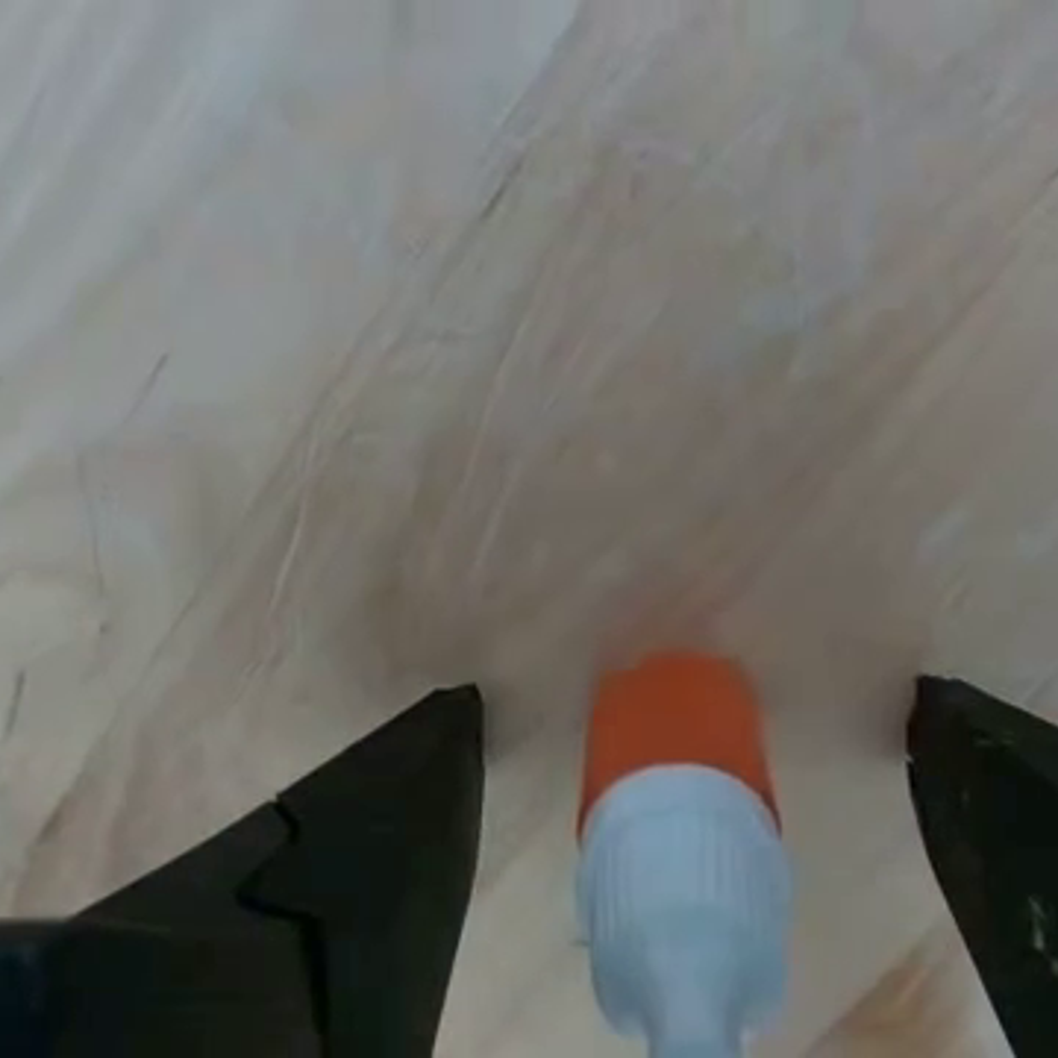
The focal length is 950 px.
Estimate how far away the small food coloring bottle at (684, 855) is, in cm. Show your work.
Actual size: about 1.8 cm
Edges: (583, 855), (786, 855)
Apparent size = 786 - 583 = 203 px
Depth = focal length * actual size / apparent size = 950 * 1.8 / 203 = 8.4 cm
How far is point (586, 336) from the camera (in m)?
0.099
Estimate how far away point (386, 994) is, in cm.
7.2
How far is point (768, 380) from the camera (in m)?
0.100
